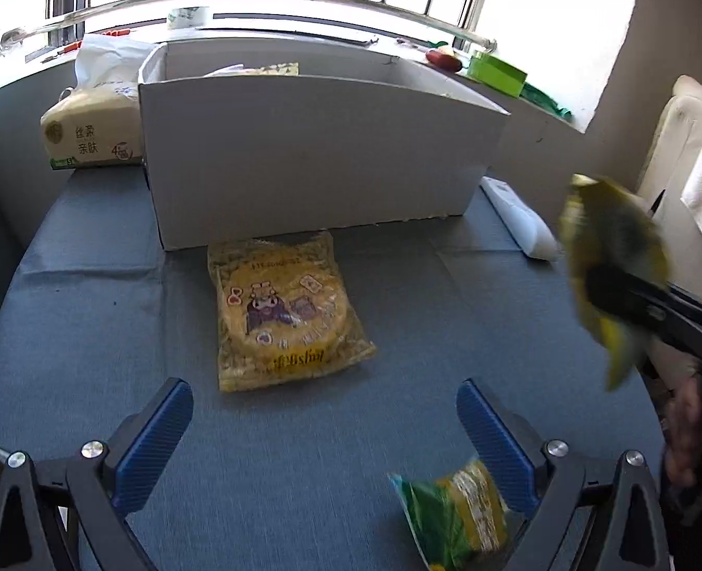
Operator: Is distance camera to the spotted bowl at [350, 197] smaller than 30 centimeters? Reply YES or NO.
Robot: no spotted bowl in this image
Operator: Give a pixel on the table, and its distance along the optical axis in centimeters.
Robot: [73, 323], 14.2 centimeters
Operator: How far do you reckon the point at [97, 113] is from the point at [541, 113]? Give it in centimeters.
Robot: 67.9
Operator: Compute the depth of the point at [491, 50] in camera coordinates. Give it in centimeters.
Robot: 71.2
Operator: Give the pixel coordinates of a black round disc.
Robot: no black round disc visible
